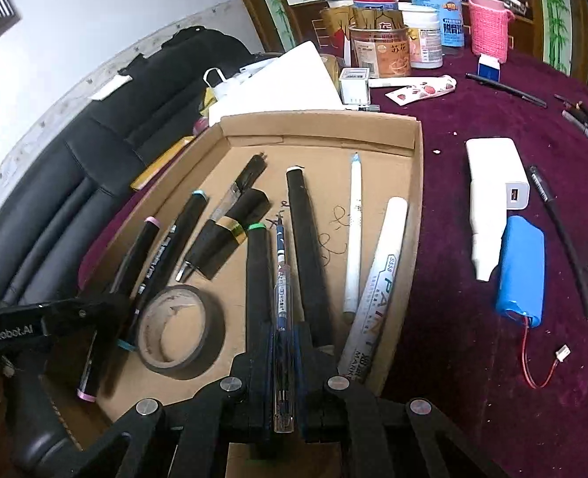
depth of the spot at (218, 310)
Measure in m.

Estimated at 0.151 m.

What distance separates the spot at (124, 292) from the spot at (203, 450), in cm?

That's roughly 15.8 cm.

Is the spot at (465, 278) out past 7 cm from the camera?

Yes

